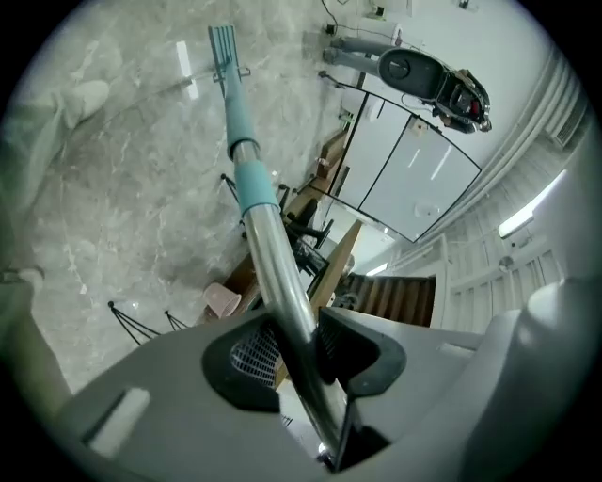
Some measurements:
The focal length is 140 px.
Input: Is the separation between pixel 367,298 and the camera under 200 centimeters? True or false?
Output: False.
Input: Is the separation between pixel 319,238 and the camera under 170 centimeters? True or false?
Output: True.
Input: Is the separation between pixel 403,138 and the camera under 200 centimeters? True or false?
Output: True.
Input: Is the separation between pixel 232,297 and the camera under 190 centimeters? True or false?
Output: True.
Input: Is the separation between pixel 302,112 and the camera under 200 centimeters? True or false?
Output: True.
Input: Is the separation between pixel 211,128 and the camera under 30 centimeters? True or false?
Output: False.
